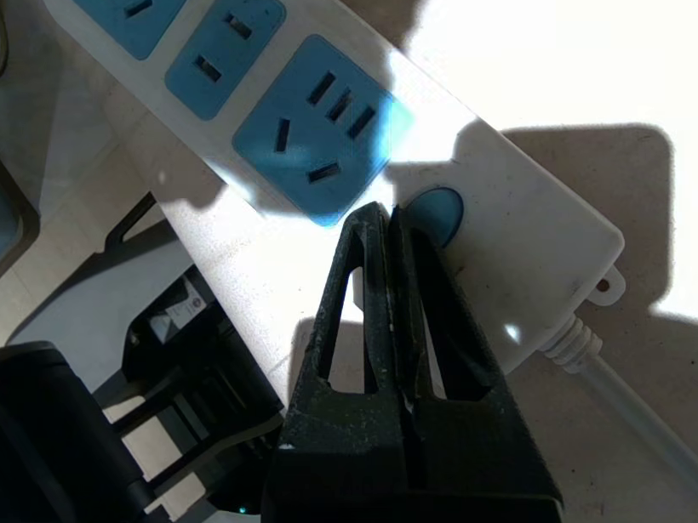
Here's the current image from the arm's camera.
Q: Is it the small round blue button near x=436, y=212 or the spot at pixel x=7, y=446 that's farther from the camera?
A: The spot at pixel x=7, y=446.
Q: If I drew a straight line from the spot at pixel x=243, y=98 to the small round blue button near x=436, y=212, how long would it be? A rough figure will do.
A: 6 centimeters.
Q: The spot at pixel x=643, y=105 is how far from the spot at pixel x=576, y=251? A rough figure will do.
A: 4 centimeters.
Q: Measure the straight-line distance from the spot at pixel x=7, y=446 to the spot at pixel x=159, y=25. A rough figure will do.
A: 28 centimeters.
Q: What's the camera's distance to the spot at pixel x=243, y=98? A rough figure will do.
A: 14 centimeters.
